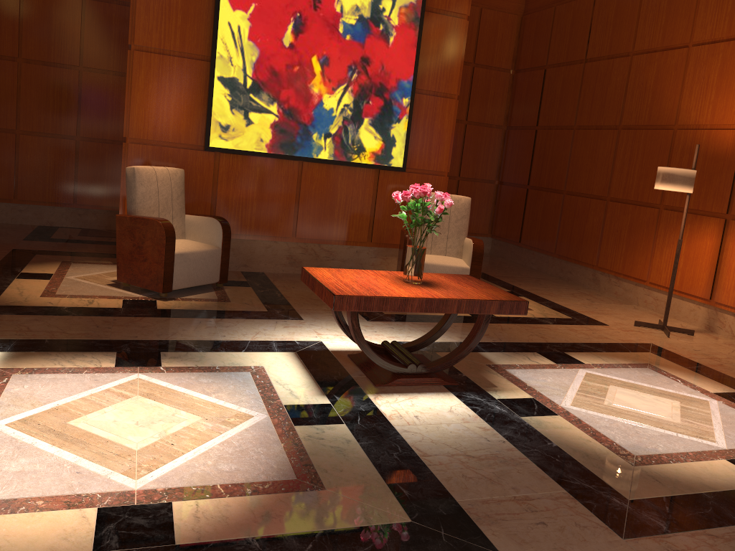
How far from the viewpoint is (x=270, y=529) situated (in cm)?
210

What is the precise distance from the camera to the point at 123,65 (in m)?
7.50

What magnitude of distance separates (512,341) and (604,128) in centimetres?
370

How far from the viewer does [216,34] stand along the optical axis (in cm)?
565

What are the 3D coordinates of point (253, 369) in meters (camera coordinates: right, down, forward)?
(-0.64, 0.67, 3.57)

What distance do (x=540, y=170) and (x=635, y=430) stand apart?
5603 mm

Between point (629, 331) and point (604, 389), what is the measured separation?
182cm

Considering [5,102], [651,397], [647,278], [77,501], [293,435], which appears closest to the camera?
[77,501]

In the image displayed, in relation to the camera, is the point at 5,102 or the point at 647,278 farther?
the point at 5,102

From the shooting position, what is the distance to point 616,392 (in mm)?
3867

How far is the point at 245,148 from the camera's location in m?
5.92

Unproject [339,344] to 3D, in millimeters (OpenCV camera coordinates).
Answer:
(-188, 624, 4220)

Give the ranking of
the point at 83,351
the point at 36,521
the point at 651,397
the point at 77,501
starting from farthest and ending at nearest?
the point at 651,397 → the point at 83,351 → the point at 77,501 → the point at 36,521

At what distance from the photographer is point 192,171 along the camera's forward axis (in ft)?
19.2

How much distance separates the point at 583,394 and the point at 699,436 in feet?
2.13

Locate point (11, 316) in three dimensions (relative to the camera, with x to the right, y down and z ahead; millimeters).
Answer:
(-2254, 418, 4031)

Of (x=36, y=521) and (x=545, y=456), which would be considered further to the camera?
(x=545, y=456)

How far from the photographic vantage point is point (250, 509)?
2207 mm

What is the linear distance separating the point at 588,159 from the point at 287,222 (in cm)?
374

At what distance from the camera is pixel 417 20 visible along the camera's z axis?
6.24 meters

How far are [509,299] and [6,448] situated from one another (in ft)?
8.33

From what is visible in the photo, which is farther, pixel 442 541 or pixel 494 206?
pixel 494 206

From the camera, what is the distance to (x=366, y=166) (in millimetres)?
6329
